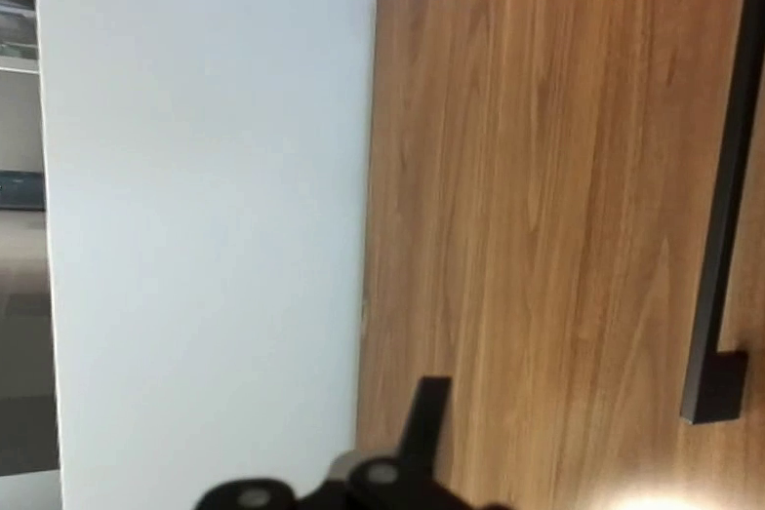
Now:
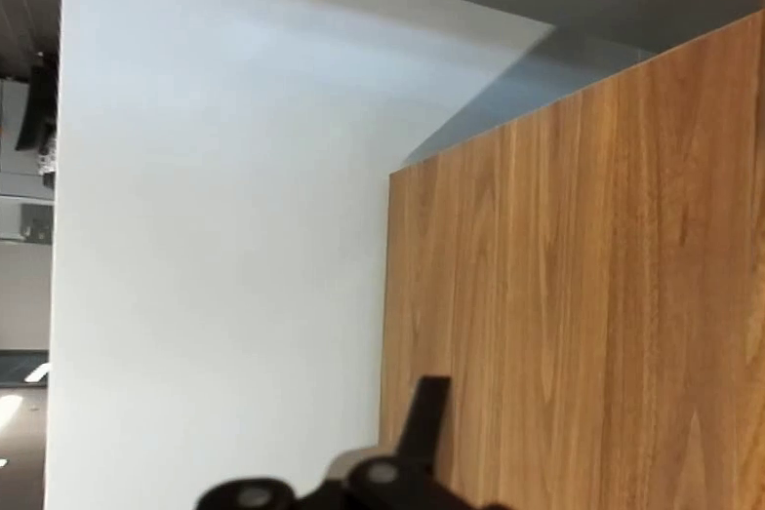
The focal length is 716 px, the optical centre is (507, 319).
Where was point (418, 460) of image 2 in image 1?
on the gripper
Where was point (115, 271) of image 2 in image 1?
[102, 84]
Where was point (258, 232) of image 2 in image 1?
[243, 51]
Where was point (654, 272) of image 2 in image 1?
[640, 109]
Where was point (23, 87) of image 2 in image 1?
out of view
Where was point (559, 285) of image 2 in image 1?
[550, 119]
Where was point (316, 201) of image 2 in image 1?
[302, 21]
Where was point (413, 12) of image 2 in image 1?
out of view
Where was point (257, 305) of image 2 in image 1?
[245, 127]
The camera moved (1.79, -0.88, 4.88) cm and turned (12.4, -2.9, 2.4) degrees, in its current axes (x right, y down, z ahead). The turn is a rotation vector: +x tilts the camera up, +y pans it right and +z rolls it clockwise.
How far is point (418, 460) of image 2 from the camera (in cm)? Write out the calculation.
Match in image 1: it moves with the camera, so can't triangulate
Depth ≈ 12.4 cm
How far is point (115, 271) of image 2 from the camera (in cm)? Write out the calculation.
Match in image 1: (102, 84)
Lens distortion: small
With the camera's turn undone = (102, 84) rotated by (-12.4, 2.9, -2.4) degrees = (159, 265)
Parallax in x = 159 - 115 = 44 px
Pixels from centre = 159 - 507 = -348 px
Depth = (focal length · move right - pixels from centre · move ahead) / parallax = (716 · 1.79 - (-348) · 4.88) / 44 = (1281.64 - (-1698.24)) / 44 = 2979.88 / 44 = 67.7 cm
